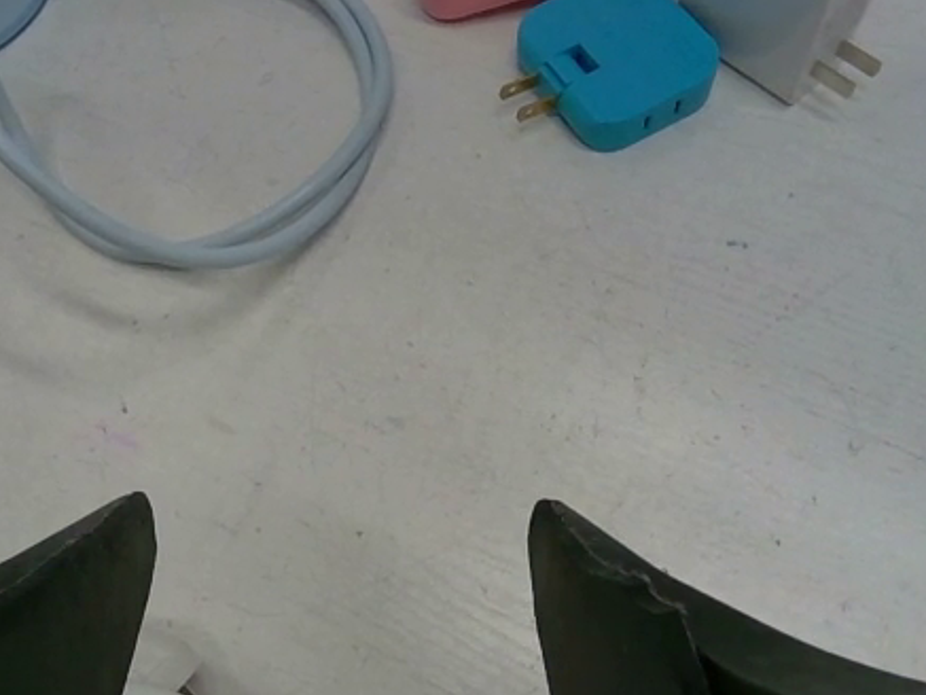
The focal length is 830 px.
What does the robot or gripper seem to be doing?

The open gripper seems to be getting ready to pick up something from the surface.

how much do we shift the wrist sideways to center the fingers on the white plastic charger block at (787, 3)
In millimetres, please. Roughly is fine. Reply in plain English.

139 mm right to line up with the white plastic charger block at (787, 3).

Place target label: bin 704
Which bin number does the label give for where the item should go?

The label says the item should go in bin 704.

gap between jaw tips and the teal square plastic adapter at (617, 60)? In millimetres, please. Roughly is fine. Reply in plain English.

229 mm in a straight line.

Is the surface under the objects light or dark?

Light

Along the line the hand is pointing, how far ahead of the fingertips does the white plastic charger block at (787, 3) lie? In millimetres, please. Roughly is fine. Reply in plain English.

Roughly 195 mm.

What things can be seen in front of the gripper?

Coiled cable, blue plug adapter, white charger, part of a red object

